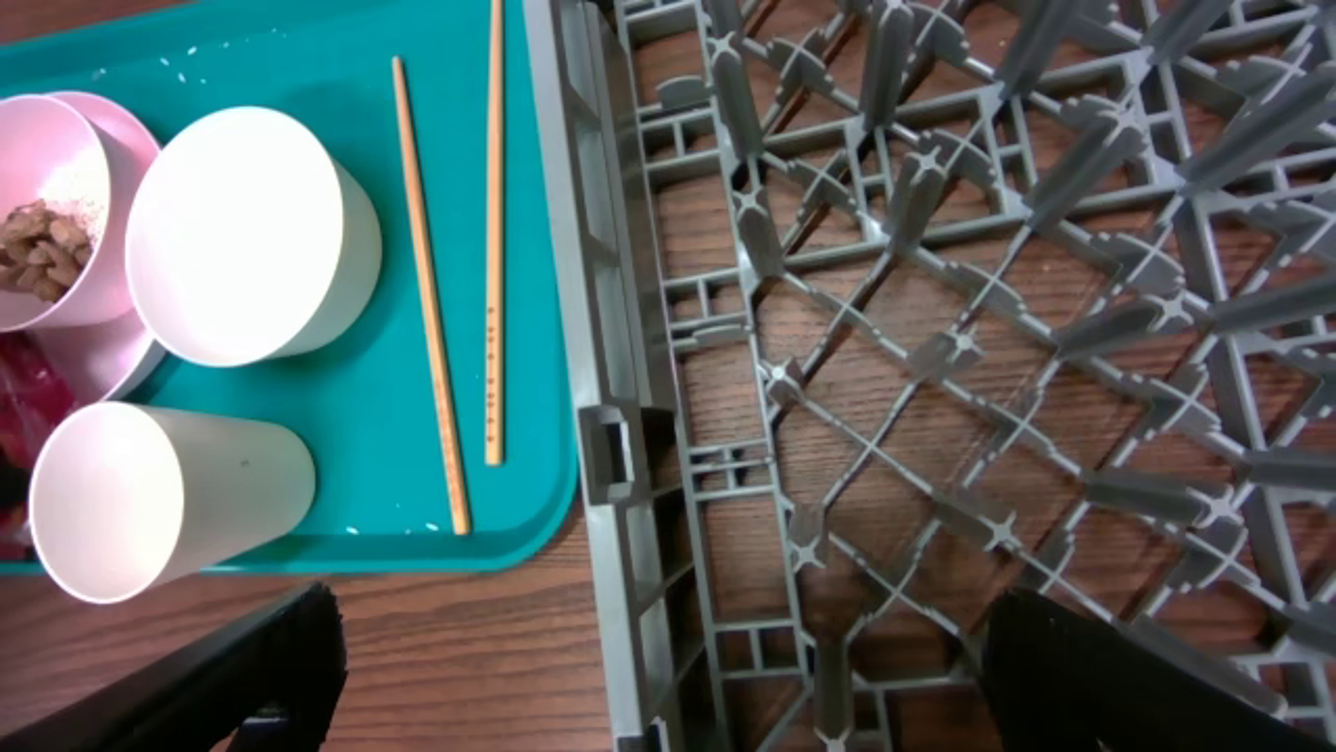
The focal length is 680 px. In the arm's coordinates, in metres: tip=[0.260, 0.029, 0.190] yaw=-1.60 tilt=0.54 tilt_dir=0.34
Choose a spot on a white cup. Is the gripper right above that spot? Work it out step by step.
White cup: pixel (170, 487)
Spot straight below the gripper: (761, 493)
Gap right in the image: about -0.219 m
Gap up in the image: about 0.003 m
Image right, in the arm's axes = (cos(yaw), sin(yaw)) = (cos(-1.60), sin(-1.60)) = (-0.029, -1.000)
Image up, in the arm's axes = (-sin(yaw), cos(yaw)) = (1.000, -0.029)
Move = gap right * image right + gap up * image up = -0.219 * (-0.029, -1.000) + 0.003 * (1.000, -0.029) = (0.009, 0.219) m
New position = tip + move = (0.260, 0.029) + (0.009, 0.219) = (0.269, 0.248) m
Length of the move = sqrt(0.009^2 + 0.219^2) = 0.219 m
Lined up (within 0.02 m)? 0.219 >= 0.02, so no
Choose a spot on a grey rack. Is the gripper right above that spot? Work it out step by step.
Grey rack: pixel (1134, 61)
Spot straight below the gripper: (761, 493)
Gap right in the image: about 0.140 m
Gap up in the image: about 0.164 m
Image right, in the arm's axes = (cos(yaw), sin(yaw)) = (cos(-1.60), sin(-1.60)) = (-0.029, -1.000)
Image up, in the arm's axes = (-sin(yaw), cos(yaw)) = (1.000, -0.029)
Move = gap right * image right + gap up * image up = 0.140 * (-0.029, -1.000) + 0.164 * (1.000, -0.029) = (0.160, -0.145) m
New position = tip + move = (0.260, 0.029) + (0.160, -0.145) = (0.420, -0.116) m
Length of the move = sqrt(0.160^2 + (-0.145)^2) = 0.216 m
Lined up (within 0.02 m)? 0.216 >= 0.02, so no
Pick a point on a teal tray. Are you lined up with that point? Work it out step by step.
Teal tray: pixel (289, 55)
Spot straight below the gripper: (761, 493)
Gap right in the image: about -0.256 m
Gap up in the image: about 0.228 m
Image right, in the arm's axes = (cos(yaw), sin(yaw)) = (cos(-1.60), sin(-1.60)) = (-0.029, -1.000)
Image up, in the arm's axes = (-sin(yaw), cos(yaw)) = (1.000, -0.029)
Move = gap right * image right + gap up * image up = -0.256 * (-0.029, -1.000) + 0.228 * (1.000, -0.029) = (0.235, 0.249) m
New position = tip + move = (0.260, 0.029) + (0.235, 0.249) = (0.495, 0.278) m
Length of the move = sqrt(0.235^2 + 0.249^2) = 0.342 m
Lined up (within 0.02 m)? 0.342 >= 0.02, so no
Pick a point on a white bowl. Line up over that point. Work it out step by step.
White bowl: pixel (253, 239)
Spot straight below the gripper: (761, 493)
Gap right in the image: about -0.257 m
Gap up in the image: about 0.121 m
Image right, in the arm's axes = (cos(yaw), sin(yaw)) = (cos(-1.60), sin(-1.60)) = (-0.029, -1.000)
Image up, in the arm's axes = (-sin(yaw), cos(yaw)) = (1.000, -0.029)
Move = gap right * image right + gap up * image up = -0.257 * (-0.029, -1.000) + 0.121 * (1.000, -0.029) = (0.128, 0.253) m
New position = tip + move = (0.260, 0.029) + (0.128, 0.253) = (0.388, 0.282) m
Length of the move = sqrt(0.128^2 + 0.253^2) = 0.284 m
Lined up already (within 0.02 m)? 0.284 >= 0.02, so no
